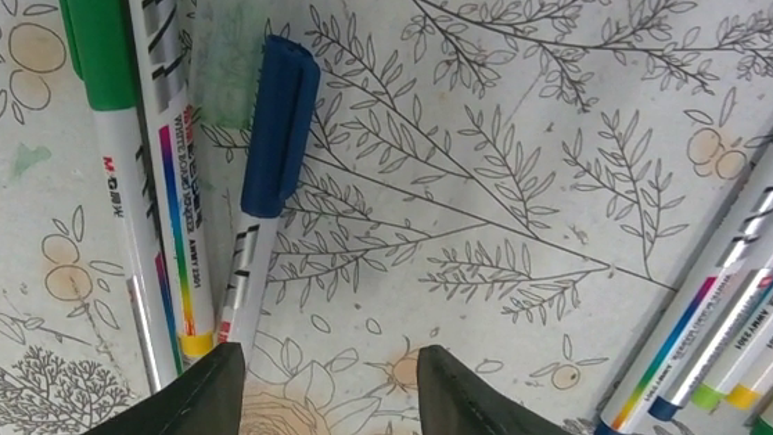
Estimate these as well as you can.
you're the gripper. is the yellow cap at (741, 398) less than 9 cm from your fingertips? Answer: No.
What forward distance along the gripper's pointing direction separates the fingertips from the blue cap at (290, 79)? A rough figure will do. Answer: ~4 cm.
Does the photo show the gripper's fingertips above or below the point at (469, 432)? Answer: Above.
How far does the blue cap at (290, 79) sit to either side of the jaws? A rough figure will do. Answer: 1 cm to the left.
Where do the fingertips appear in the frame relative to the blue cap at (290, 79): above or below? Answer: Below.
